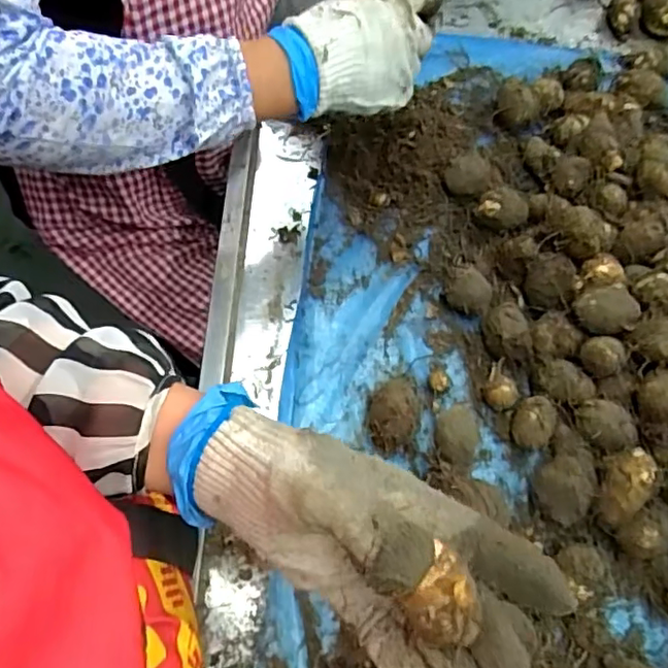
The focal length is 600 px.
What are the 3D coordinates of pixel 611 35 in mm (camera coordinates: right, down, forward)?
(327, -353, 744)

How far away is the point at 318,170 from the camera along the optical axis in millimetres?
620

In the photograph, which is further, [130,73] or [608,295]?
[608,295]

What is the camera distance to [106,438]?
30.1 centimetres

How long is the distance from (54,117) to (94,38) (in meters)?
0.06

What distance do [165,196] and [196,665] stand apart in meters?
0.42

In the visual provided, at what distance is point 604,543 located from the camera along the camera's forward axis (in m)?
0.47

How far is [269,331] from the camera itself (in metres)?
0.54

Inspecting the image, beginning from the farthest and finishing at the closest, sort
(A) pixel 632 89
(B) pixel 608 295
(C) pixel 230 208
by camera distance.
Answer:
(A) pixel 632 89 > (C) pixel 230 208 > (B) pixel 608 295

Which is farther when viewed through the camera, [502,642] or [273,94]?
[273,94]

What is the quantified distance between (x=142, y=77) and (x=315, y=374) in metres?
0.27

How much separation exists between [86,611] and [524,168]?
574 millimetres

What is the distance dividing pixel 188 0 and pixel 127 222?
8.17 inches

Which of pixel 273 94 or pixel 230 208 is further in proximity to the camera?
pixel 230 208

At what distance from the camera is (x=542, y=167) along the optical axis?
0.60 m

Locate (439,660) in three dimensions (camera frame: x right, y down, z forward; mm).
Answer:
(47, 145, 269)

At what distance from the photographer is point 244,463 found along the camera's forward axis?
29.8 centimetres

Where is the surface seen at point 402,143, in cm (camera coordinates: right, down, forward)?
(6.8, -19.1, 61.7)

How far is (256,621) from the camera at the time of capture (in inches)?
17.10

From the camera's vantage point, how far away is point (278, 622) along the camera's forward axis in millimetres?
435

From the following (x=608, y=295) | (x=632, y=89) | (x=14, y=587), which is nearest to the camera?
(x=14, y=587)

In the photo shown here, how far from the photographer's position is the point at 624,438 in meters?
0.48

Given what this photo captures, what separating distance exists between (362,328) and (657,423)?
0.24 m
